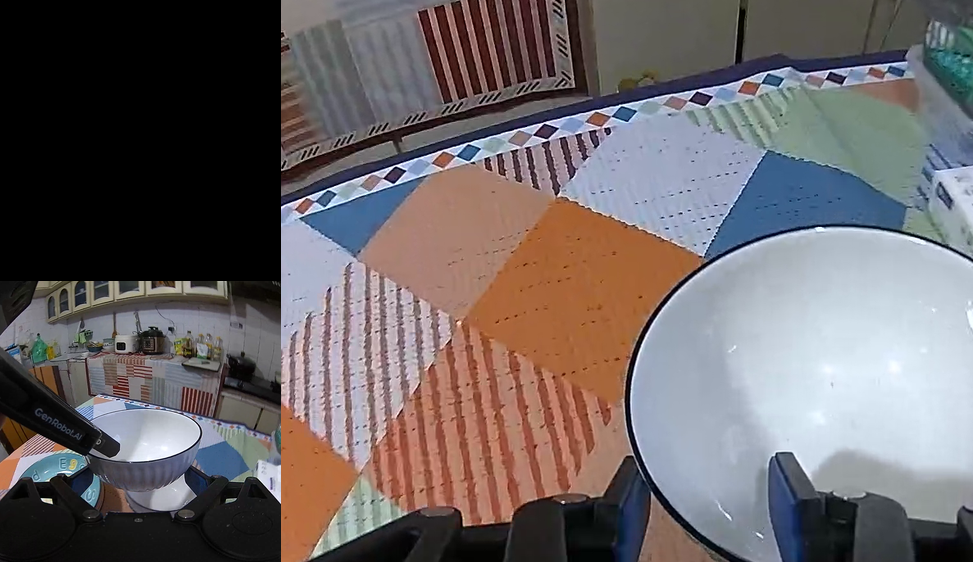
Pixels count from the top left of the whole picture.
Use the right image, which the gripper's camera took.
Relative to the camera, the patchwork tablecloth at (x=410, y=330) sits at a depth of 40.1cm.
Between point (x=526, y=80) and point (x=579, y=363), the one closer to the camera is point (x=579, y=363).
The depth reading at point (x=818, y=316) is 18.5cm.
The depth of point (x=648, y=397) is 15.8cm.
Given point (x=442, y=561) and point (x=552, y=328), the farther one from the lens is point (x=552, y=328).
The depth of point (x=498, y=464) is 33.8cm.
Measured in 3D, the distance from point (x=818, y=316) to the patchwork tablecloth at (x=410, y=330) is 30.1cm.
